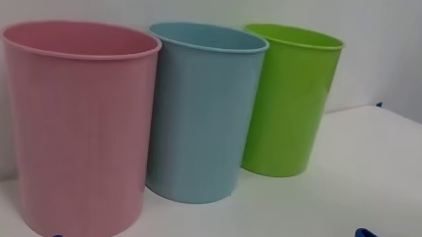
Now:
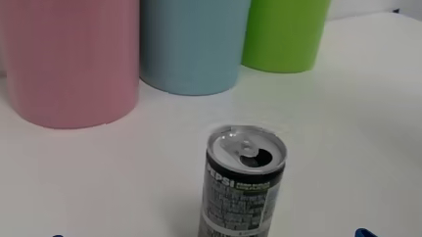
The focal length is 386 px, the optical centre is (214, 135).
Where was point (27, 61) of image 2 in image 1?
[45, 181]
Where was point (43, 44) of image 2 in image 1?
[62, 168]
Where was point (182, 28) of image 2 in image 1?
[189, 145]
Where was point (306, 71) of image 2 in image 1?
[300, 175]
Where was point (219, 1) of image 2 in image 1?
[224, 122]
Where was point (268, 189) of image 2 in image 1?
out of view
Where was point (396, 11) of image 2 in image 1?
[379, 104]
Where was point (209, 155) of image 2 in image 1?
out of view
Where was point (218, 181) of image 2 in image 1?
out of view
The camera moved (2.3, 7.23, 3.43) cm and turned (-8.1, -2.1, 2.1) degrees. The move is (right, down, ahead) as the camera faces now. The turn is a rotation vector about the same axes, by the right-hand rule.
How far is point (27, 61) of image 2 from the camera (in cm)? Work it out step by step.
In image 1: (45, 181)
Lens distortion: small
With the camera's turn undone = (45, 181) rotated by (8.1, 2.1, -2.1) degrees = (64, 132)
Disparity in y = 132 - 61 = 71 px
Pixels from centre = 132 - 135 = -3 px
Depth = (focal length × move down - pixels from centre × move ahead) / disparity = (386 × 7.23 - (-3) × 3.43) / 71 = (2790.78 - (-10.29)) / 71 = 2801.07 / 71 = 39.5 cm
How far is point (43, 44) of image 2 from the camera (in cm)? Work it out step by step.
In image 1: (62, 168)
Lens distortion: small
With the camera's turn undone = (62, 168) rotated by (8.1, 2.1, -2.1) degrees = (79, 118)
Disparity in y = 118 - 44 = 74 px
Pixels from centre = 118 - 135 = -17 px
Depth = (focal length × move down - pixels from centre × move ahead) / disparity = (386 × 7.23 - (-17) × 3.43) / 74 = (2790.78 - (-58.31)) / 74 = 2849.09 / 74 = 38.5 cm
